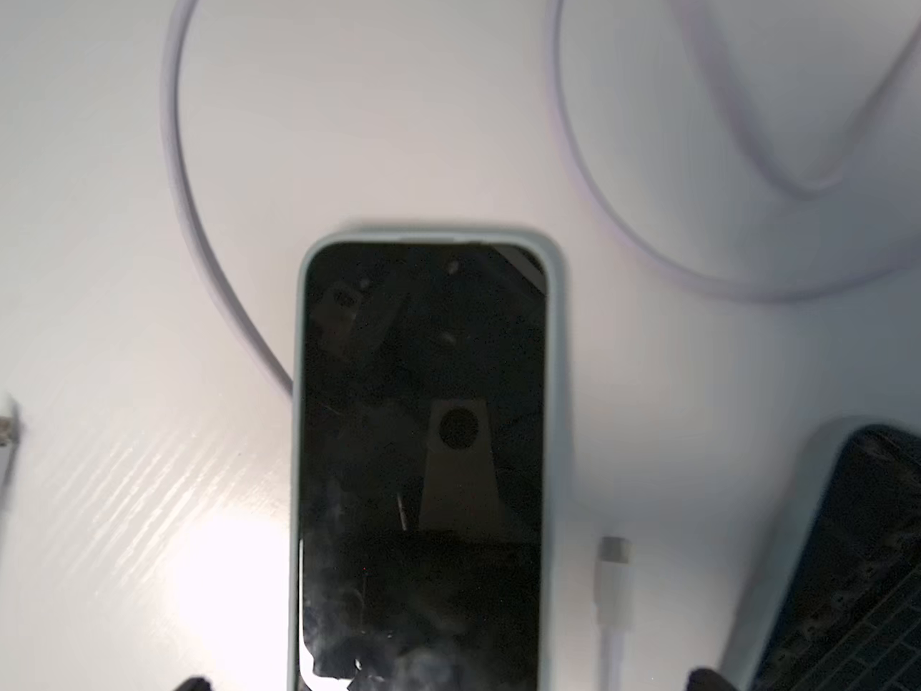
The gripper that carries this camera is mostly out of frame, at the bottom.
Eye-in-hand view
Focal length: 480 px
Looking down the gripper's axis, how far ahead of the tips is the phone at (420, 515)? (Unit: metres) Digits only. 0.052
